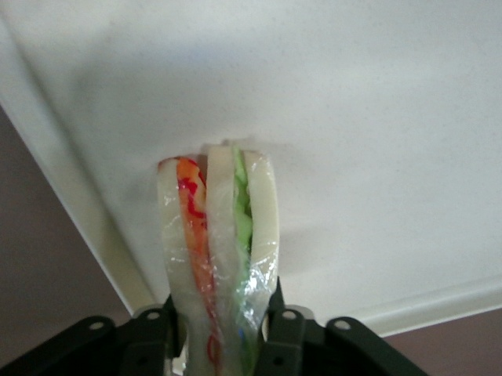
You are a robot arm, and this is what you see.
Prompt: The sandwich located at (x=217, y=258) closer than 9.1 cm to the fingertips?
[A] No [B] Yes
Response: [B] Yes

